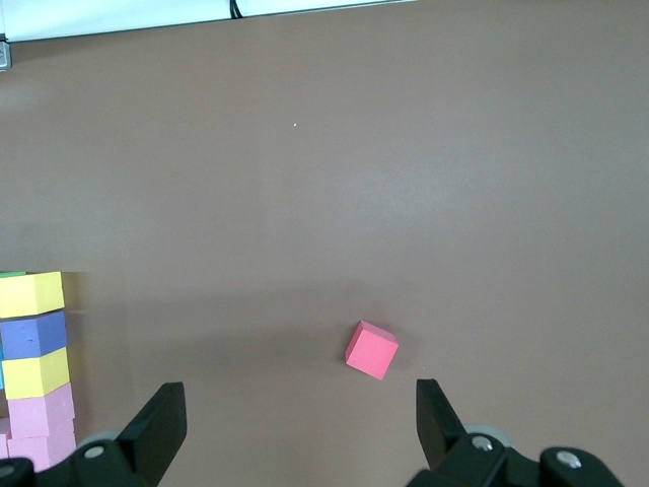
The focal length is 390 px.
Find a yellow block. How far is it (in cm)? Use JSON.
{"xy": [30, 377], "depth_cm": 60.2}
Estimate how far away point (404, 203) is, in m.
0.63
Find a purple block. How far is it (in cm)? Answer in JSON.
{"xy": [32, 337], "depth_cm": 60.0}
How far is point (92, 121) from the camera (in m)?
0.65
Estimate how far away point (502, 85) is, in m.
0.62
